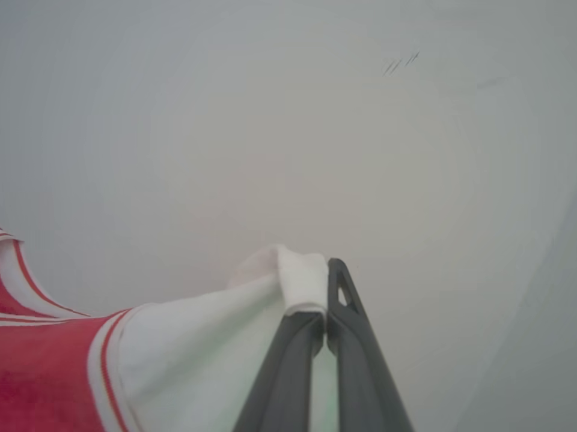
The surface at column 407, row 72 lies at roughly 33 centimetres from the camera.
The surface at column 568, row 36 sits 29 centimetres from the camera.
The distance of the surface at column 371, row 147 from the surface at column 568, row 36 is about 26 centimetres.
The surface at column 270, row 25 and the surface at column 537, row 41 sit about 32 centimetres from each other.
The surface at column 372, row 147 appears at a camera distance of 37 centimetres.
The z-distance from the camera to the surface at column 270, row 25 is 38 centimetres.
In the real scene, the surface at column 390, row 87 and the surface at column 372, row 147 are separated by 7 centimetres, point to point.
